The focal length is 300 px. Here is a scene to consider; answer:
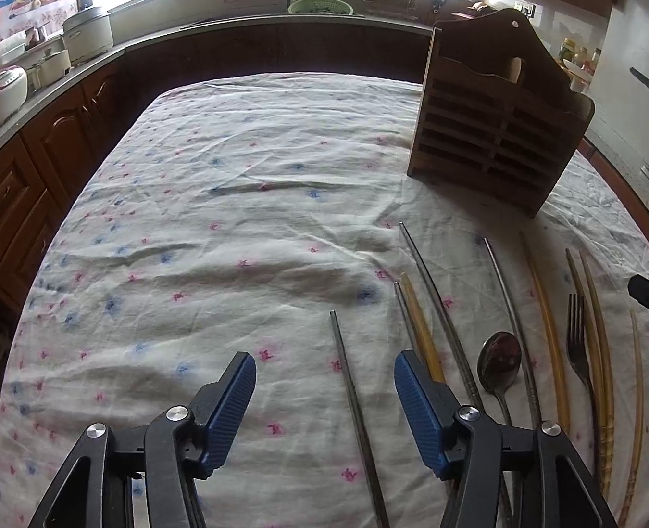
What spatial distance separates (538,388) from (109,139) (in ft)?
4.78

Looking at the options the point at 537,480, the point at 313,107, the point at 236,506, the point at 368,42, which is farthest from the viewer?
the point at 368,42

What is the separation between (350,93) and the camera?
0.37 m

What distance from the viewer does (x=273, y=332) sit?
16.0 cm

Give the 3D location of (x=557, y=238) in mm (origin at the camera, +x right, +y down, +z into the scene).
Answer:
(232, -29, 228)

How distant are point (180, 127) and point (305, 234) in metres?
0.25

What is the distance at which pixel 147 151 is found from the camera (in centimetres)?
28.0

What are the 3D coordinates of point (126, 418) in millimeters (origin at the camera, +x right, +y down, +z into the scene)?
(-110, 83, 120)

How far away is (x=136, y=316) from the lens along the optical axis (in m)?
0.16

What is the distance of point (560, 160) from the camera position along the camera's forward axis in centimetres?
18.9

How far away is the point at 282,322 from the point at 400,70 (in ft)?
4.43

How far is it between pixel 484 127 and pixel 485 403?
206 mm

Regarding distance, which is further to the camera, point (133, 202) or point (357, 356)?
point (133, 202)

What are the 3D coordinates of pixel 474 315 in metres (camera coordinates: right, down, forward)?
(0.097, 0.032, 0.173)

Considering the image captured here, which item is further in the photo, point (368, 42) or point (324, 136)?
point (368, 42)

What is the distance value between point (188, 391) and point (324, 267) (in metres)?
0.11

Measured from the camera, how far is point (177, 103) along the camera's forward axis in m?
0.37

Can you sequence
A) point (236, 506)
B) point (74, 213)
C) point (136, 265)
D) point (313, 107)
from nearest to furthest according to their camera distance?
point (236, 506) < point (136, 265) < point (74, 213) < point (313, 107)

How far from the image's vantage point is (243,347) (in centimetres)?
15.3

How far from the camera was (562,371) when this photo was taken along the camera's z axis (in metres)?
0.14

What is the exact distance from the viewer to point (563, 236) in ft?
0.76

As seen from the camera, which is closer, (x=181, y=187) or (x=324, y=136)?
(x=181, y=187)
